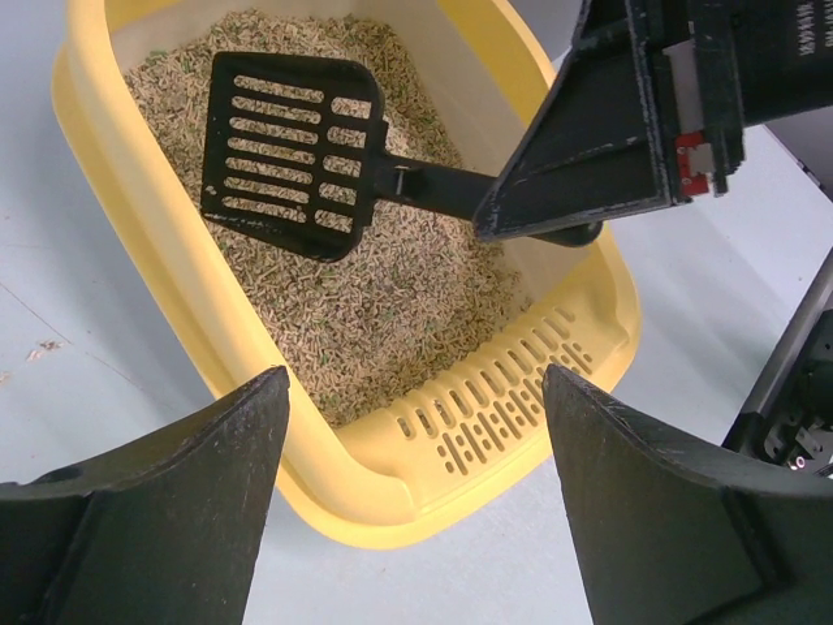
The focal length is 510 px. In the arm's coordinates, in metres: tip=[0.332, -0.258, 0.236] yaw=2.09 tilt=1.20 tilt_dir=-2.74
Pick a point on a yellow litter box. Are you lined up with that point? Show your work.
Yellow litter box: at (380, 482)
Spot straight below the gripper: (342, 422)
Gap right in the picture ≈ 0.018 m
Gap up in the picture ≈ -0.031 m
Picture right, in the arm's axes = (cos(yaw), sin(yaw)) = (cos(2.09), sin(2.09)) = (-0.496, 0.868)
Picture up, in the arm's axes = (-sin(yaw), cos(yaw)) = (-0.868, -0.496)
Move = gap right × picture right + gap up × picture up = 0.018 × (-0.496, 0.868) + (-0.031) × (-0.868, -0.496) = (0.018, 0.031) m
Goal = tip + move = (0.332, -0.258) + (0.018, 0.031) = (0.350, -0.227) m
Length of the move = √(0.018² + 0.031²) = 0.036 m
Lined up (within 0.02 m)? 0.036 ≥ 0.02, so no
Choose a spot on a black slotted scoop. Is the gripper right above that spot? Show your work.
Black slotted scoop: at (300, 168)
Spot straight below the gripper: (342, 422)
Gap right in the picture ≈ -0.034 m
Gap up in the picture ≈ 0.129 m
Picture right, in the arm's axes = (cos(yaw), sin(yaw)) = (cos(2.09), sin(2.09)) = (-0.496, 0.868)
Picture up, in the arm's axes = (-sin(yaw), cos(yaw)) = (-0.868, -0.496)
Move = gap right × picture right + gap up × picture up = -0.034 × (-0.496, 0.868) + 0.129 × (-0.868, -0.496) = (-0.095, -0.093) m
Goal = tip + move = (0.332, -0.258) + (-0.095, -0.093) = (0.237, -0.351) m
Length of the move = √((-0.095)² + (-0.093)²) = 0.133 m
Lined up (within 0.02 m)? 0.133 ≥ 0.02, so no
